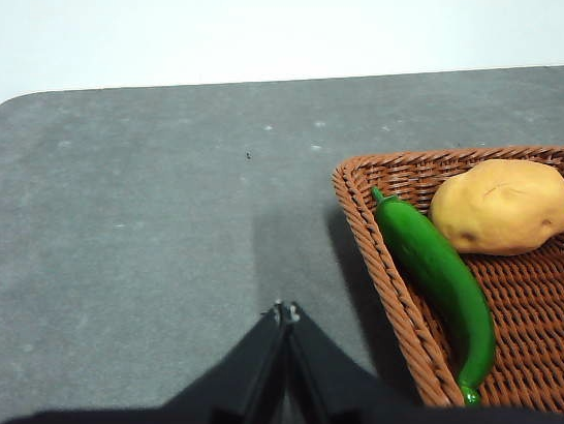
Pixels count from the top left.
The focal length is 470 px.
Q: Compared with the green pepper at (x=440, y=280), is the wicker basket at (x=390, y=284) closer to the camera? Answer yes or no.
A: yes
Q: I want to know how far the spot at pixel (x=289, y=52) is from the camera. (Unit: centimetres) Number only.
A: 73.5
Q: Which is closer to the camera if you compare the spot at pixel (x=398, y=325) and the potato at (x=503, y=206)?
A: spot at pixel (x=398, y=325)
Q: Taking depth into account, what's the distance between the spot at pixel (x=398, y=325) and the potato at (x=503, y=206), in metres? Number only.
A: 0.131
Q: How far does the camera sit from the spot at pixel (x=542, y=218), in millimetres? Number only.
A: 299
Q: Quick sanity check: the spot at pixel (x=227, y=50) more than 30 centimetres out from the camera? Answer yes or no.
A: yes
